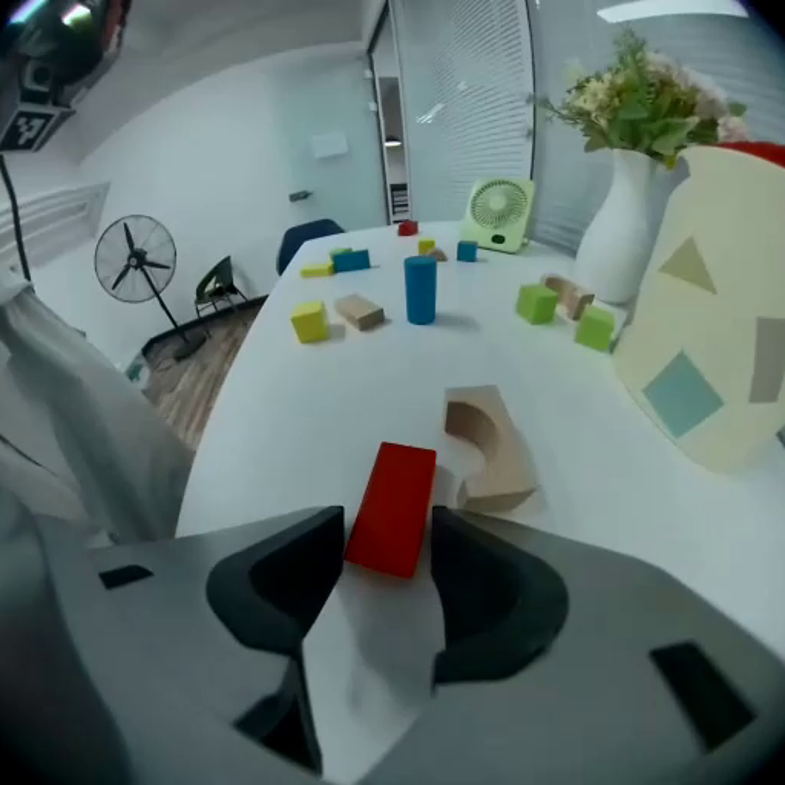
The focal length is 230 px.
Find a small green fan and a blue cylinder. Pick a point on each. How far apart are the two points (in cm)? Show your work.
Small green fan: pixel (494, 215), depth ≈ 37.4 cm
Blue cylinder: pixel (420, 289), depth ≈ 19.8 cm
Difference in the image plane ≈ 32.1 cm
Depth difference = 37.4 − 19.8 = 17.6 cm
Straight-line distance = √(difference in the image plane² + depth difference²) = √(32.1² + 17.6²) = 36.6 cm
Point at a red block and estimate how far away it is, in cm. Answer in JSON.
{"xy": [393, 506], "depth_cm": 9.8}
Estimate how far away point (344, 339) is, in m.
0.220
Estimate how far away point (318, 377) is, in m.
0.186
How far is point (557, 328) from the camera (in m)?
0.202
